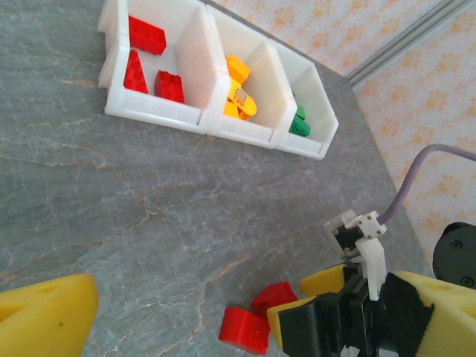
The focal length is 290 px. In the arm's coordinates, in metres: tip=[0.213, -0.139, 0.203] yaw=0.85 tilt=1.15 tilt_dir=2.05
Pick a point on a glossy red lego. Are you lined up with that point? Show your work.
Glossy red lego: pixel (245, 331)
Going straight down, the gripper lands at: (84, 331)
Error right in the picture ≈ 0.145 m
Error up in the picture ≈ 0.008 m
Picture right, in the arm's axes = (cos(yaw), sin(yaw)) = (cos(0.85), sin(0.85)) = (0.660, 0.751)
Picture up, in the arm's axes = (-sin(yaw), cos(yaw)) = (-0.751, 0.660)
Move = error right · picture right + error up · picture up = 0.145 · (0.660, 0.751) + 0.008 · (-0.751, 0.660) = (0.090, 0.114) m
Goal = tip + move = (0.213, -0.139) + (0.090, 0.114) = (0.303, -0.025) m
Distance to move = √(0.090² + 0.114²) = 0.145 m
Lined up (within 0.02 m)? 0.145 ≥ 0.02, so no
